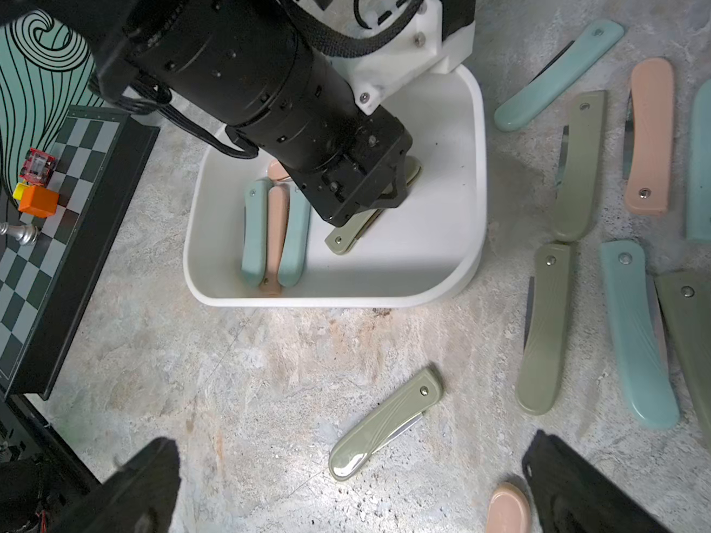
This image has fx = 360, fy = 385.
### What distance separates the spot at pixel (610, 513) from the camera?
approximately 0.072 m

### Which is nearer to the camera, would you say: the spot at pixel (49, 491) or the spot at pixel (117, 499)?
the spot at pixel (117, 499)

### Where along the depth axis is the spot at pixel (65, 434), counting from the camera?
approximately 0.411 m

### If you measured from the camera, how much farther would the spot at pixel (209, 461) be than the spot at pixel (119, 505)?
approximately 0.245 m

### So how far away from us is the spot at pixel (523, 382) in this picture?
approximately 0.229 m

